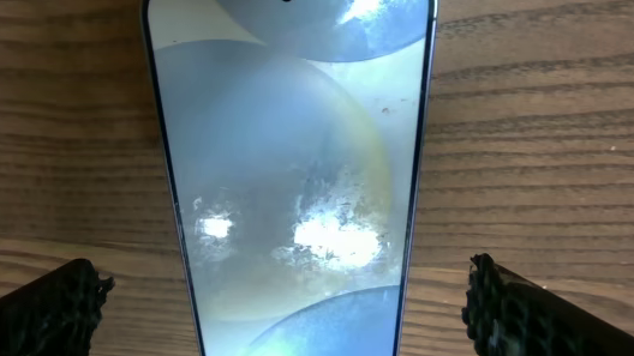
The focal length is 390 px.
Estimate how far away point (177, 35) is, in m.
0.101
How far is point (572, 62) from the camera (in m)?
0.113
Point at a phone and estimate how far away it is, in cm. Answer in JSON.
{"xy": [291, 52], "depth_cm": 10.2}
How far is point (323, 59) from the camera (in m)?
0.102
